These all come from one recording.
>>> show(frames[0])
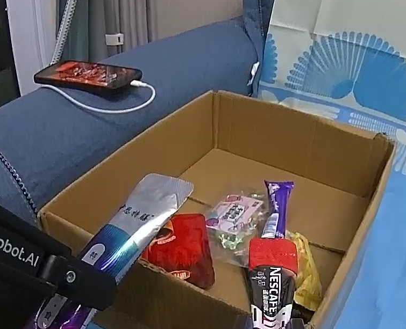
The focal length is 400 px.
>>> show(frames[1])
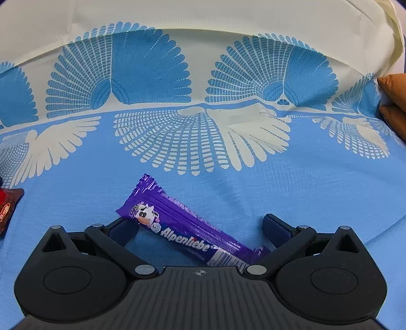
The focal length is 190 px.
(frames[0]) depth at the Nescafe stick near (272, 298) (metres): 0.145
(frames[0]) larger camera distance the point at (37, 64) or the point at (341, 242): point at (37, 64)
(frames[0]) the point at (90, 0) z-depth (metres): 0.958
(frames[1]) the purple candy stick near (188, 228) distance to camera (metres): 0.102
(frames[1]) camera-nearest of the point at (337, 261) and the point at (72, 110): point at (337, 261)
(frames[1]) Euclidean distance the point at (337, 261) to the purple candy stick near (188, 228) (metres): 0.077
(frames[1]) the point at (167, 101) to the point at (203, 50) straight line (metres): 0.102
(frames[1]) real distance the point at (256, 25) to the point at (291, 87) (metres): 0.129
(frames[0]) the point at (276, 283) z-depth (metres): 0.155
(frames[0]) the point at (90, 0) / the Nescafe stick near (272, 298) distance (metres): 0.999
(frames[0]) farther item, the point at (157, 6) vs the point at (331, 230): point at (157, 6)
